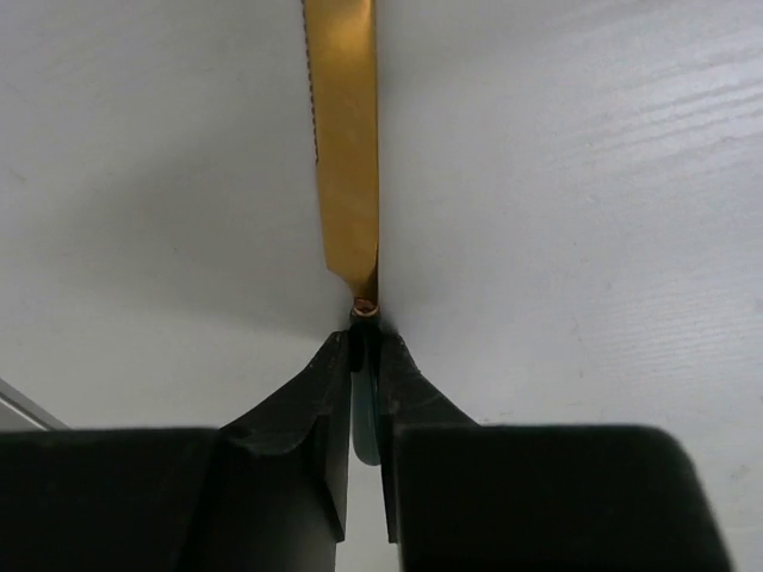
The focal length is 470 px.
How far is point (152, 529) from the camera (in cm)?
3.0
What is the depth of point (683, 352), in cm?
13.4
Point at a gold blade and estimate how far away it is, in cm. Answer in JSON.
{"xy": [340, 30], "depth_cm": 8.8}
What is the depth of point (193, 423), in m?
0.20
